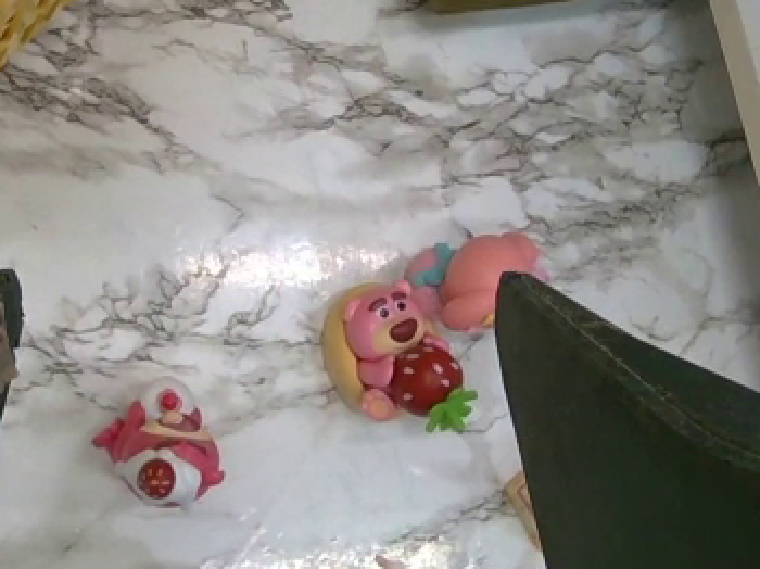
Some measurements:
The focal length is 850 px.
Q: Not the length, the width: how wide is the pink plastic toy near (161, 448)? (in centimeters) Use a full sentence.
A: The physical width of the pink plastic toy near (161, 448) comes out to 3.6 cm.
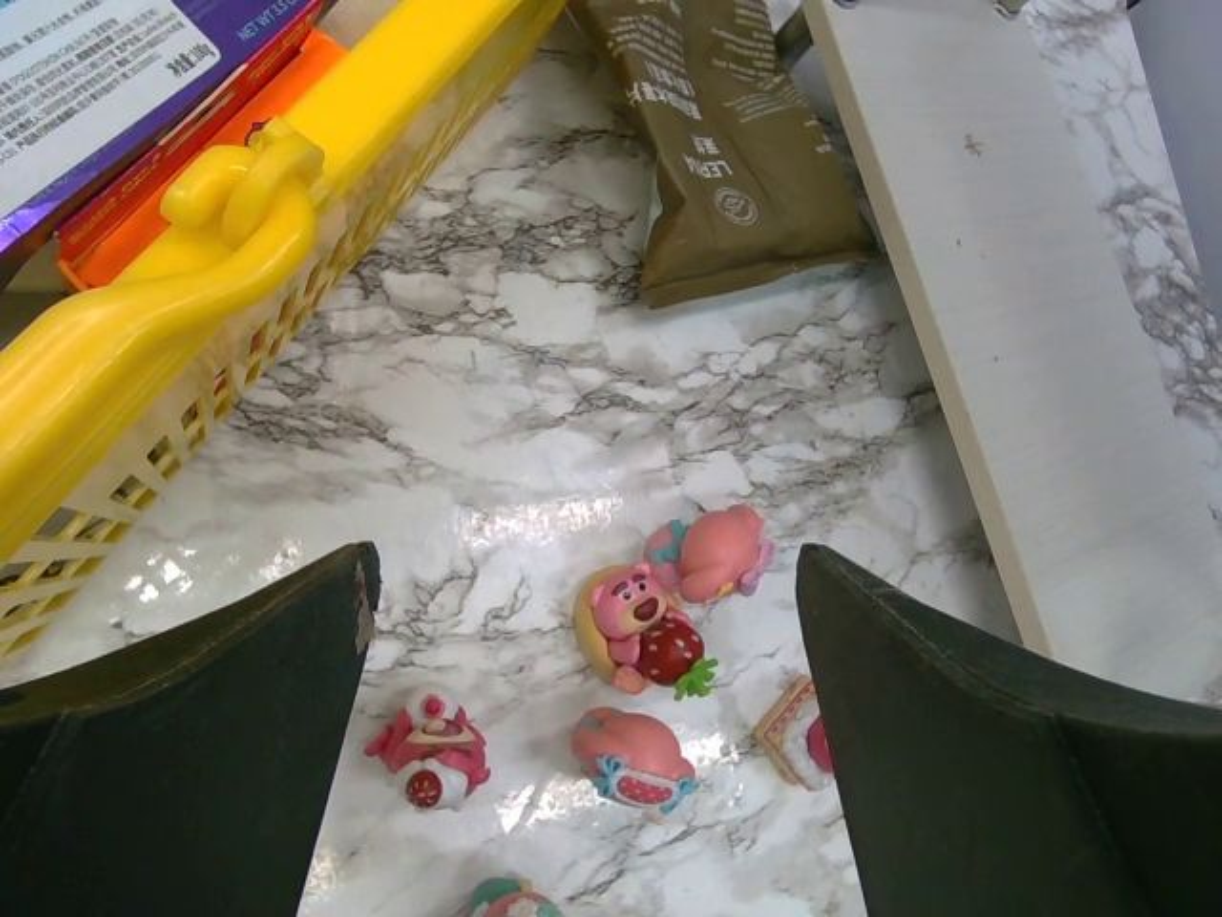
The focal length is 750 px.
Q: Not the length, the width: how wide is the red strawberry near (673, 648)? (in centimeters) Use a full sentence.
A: The physical width of the red strawberry near (673, 648) comes out to 2.8 cm.
